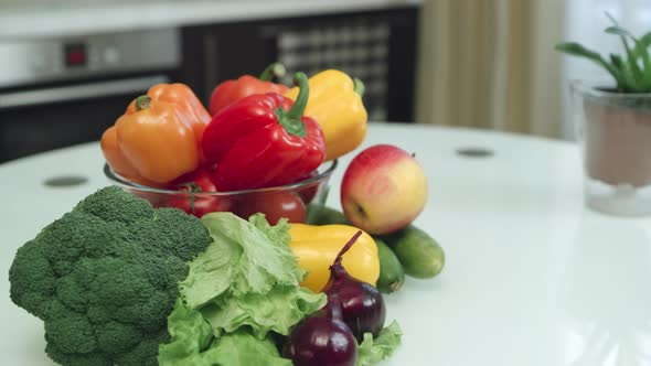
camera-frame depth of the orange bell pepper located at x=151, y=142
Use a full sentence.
The estimated depth of the orange bell pepper located at x=151, y=142 from the camera is 4.0 feet.
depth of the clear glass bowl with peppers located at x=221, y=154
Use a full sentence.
The estimated depth of the clear glass bowl with peppers located at x=221, y=154 from the camera is 4.1 feet.
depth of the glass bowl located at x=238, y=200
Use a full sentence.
The estimated depth of the glass bowl located at x=238, y=200 from the camera is 3.9 feet.
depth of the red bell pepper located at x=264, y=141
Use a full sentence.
The estimated depth of the red bell pepper located at x=264, y=141 from the camera is 4.0 feet.
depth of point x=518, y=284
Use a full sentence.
The estimated depth of point x=518, y=284 from the camera is 4.1 feet.
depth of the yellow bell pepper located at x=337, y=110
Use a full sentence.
The estimated depth of the yellow bell pepper located at x=337, y=110 from the camera is 4.3 feet.
